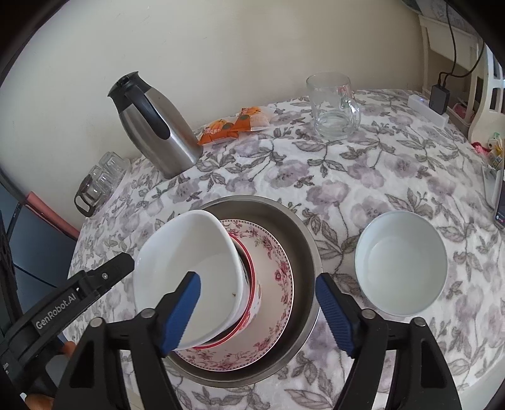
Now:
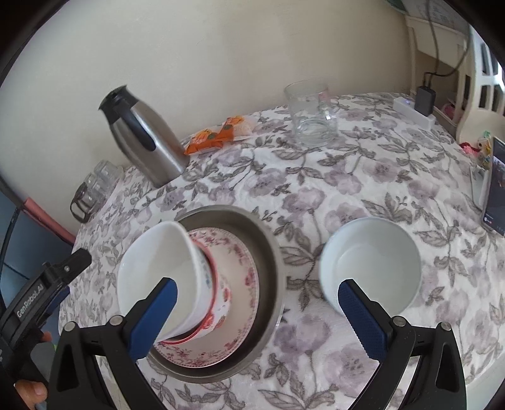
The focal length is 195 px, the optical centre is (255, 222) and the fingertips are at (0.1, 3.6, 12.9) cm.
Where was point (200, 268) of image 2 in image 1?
[239, 261]
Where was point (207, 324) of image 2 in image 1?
[243, 324]
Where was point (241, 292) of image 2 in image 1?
[272, 288]
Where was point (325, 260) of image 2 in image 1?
[359, 254]
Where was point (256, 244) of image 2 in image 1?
[286, 237]
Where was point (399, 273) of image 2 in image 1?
[426, 267]
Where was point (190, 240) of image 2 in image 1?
[225, 230]
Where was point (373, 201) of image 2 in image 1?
[396, 195]
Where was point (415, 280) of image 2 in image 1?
[443, 274]
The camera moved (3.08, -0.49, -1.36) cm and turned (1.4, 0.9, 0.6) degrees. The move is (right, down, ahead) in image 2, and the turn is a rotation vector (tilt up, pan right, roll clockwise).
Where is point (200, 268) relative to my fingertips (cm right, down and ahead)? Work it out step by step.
In image 1: (239, 261)
Lens distortion: too large to triangulate
Estimated depth ≈ 14.4 cm
Right of the camera ≈ -4.3 cm
Down from the camera ≈ 3.6 cm
From the fingertips = (right, down, depth) - fingertips = (-4.3, 3.6, 14.4) - (0.1, 3.6, 12.9) = (-4.4, 0.0, 1.5) cm
Between the fingers? maybe
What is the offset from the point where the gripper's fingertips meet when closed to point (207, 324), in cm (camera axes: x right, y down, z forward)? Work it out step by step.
In image 1: (243, 324)
Lens distortion: too large to triangulate
Estimated depth ≈ 14.8 cm
Right of the camera ≈ -4.2 cm
Down from the camera ≈ 8.8 cm
From the fingertips = (right, down, depth) - fingertips = (-4.2, 8.8, 14.8) - (0.1, 3.6, 12.9) = (-4.3, 5.2, 1.9) cm
Between the fingers? no
